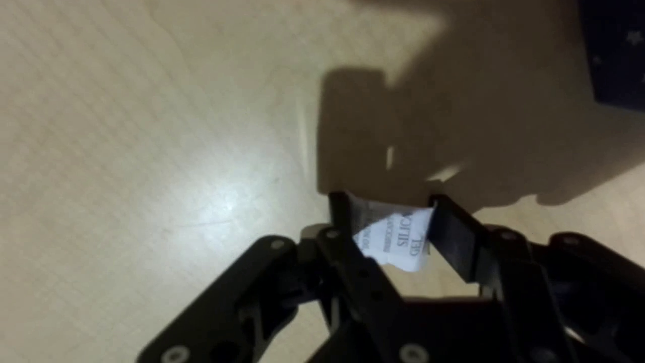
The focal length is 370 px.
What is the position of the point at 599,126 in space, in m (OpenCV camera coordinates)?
(0.112, -0.023, 0.151)

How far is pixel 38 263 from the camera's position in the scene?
188 mm

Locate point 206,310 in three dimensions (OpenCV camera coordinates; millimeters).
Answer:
(-28, 31, 89)

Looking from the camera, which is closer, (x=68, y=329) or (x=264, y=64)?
(x=264, y=64)

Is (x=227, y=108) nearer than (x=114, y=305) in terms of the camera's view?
Yes

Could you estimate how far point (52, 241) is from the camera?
0.600ft

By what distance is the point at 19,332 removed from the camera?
8.12 inches

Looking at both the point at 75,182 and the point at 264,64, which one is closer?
the point at 264,64

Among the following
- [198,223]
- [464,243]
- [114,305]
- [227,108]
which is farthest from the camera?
[114,305]

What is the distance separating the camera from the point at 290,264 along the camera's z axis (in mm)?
114

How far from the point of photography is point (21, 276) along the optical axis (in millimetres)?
192

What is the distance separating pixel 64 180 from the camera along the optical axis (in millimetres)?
170

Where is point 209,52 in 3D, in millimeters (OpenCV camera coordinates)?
(-46, -52, 147)

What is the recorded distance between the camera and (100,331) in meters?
0.204

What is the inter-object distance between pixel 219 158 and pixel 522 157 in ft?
0.428

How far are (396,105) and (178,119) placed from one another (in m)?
0.092

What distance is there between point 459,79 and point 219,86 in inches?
3.81

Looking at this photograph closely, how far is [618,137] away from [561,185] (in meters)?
0.028

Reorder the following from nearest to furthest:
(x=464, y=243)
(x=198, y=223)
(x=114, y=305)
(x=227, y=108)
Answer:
1. (x=464, y=243)
2. (x=227, y=108)
3. (x=198, y=223)
4. (x=114, y=305)

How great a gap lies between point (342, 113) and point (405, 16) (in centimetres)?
4.3

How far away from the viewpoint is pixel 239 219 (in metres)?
0.174

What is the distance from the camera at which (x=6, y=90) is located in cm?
15.6

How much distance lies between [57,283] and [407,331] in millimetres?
196
